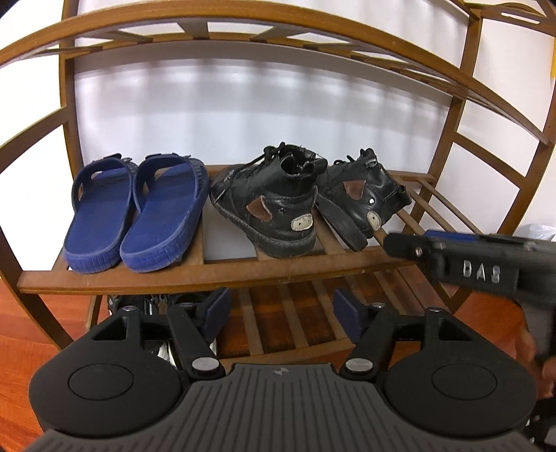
Q: what depth is the spot at pixel [439, 115] at
Answer in inches. Digits only.
A: 14.7
Q: How far into the scene is the spot at pixel [368, 116], counting from the camera? Answer in inches. Digits only.
A: 13.9
Q: How do the spot at pixel [170, 69] and the spot at pixel [336, 114] compare, which is closer to the camera?
A: spot at pixel [170, 69]
Q: What's the z-distance of the spot at pixel [132, 55] from the camera? Answer in inches. Digits only.
A: 8.7
Q: Taking the spot at pixel [248, 109] as the reference, how far behind it is the spot at pixel [445, 102] in depth? Answer in inches. Digits only.
A: 1.9
